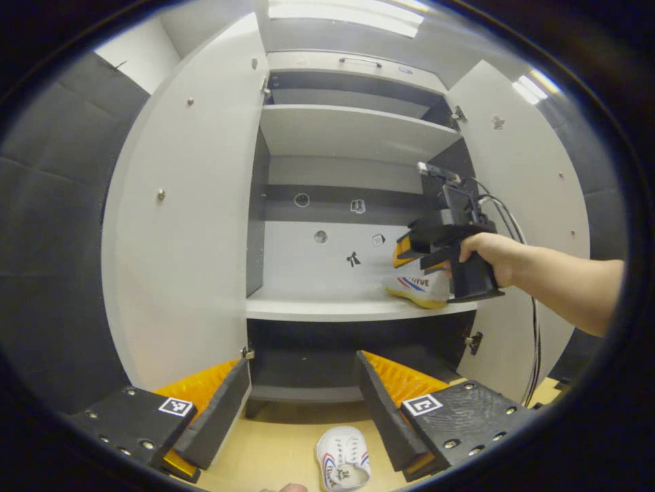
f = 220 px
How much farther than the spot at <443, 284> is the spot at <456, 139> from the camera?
approximately 9.1cm
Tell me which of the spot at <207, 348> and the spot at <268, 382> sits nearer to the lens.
the spot at <207, 348>
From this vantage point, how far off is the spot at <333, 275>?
approximately 60.4cm
